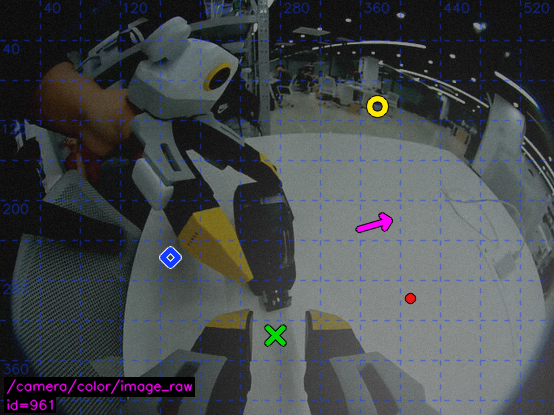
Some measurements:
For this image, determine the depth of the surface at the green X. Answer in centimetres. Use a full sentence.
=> From where the picture was taken, the surface at the green X is about 13.7 cm away.
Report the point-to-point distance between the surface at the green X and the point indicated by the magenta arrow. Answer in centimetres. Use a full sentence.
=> In the real scene, the surface at the green X and the point indicated by the magenta arrow are separated by 20.1 cm, point to point.
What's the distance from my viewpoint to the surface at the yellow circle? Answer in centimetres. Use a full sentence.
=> The z-distance from the camera to the surface at the yellow circle is 322.8 cm.
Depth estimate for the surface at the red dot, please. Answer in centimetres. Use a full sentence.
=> From the viewpoint of this photo, the surface at the red dot is 14.7 cm away.
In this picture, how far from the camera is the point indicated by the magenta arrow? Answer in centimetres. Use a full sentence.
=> From the lens, the point indicated by the magenta arrow is about 22.0 cm away.
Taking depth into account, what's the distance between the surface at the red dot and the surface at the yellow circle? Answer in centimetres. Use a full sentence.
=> The real-world distance between the surface at the red dot and the surface at the yellow circle is approximately 462.5 cm.
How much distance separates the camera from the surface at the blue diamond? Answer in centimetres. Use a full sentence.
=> The surface at the blue diamond lies at roughly 18.9 cm from the camera.
